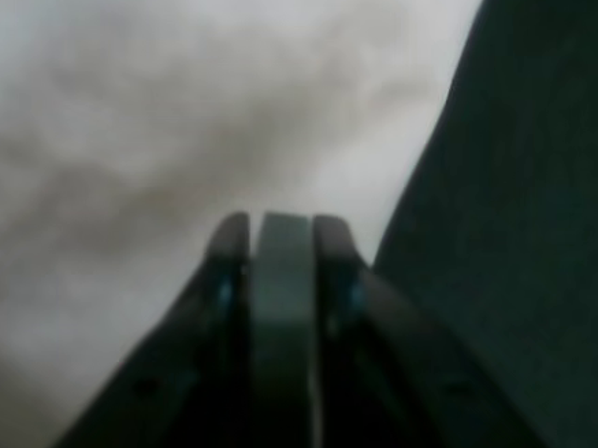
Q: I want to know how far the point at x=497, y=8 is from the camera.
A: Around 18 cm.
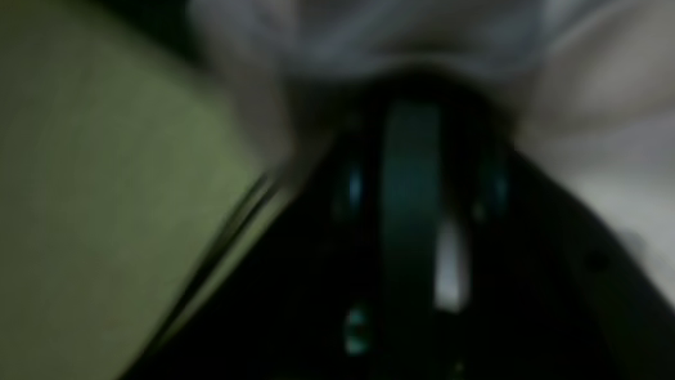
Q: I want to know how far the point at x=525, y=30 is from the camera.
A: Around 11 cm.
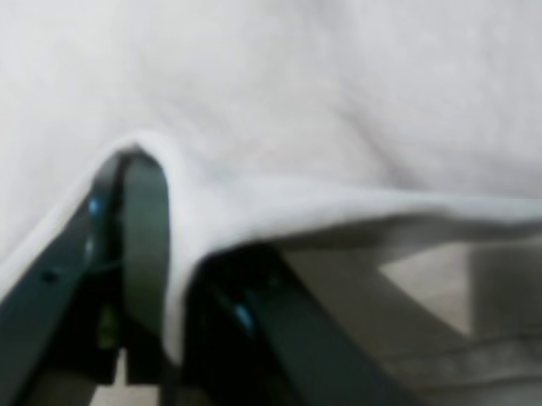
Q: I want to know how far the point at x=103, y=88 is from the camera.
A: Around 17 cm.
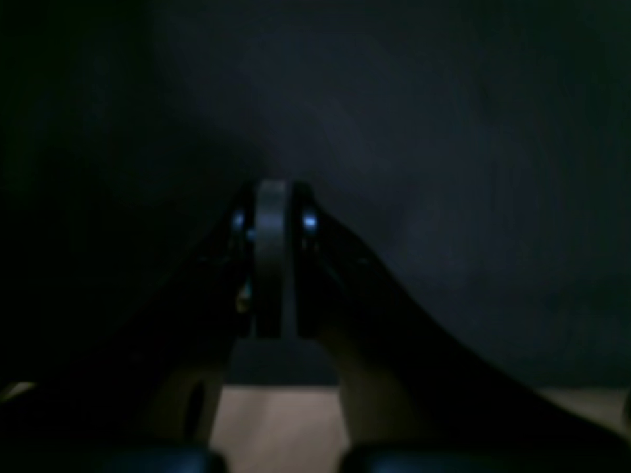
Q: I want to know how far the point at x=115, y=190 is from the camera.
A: Around 14 cm.
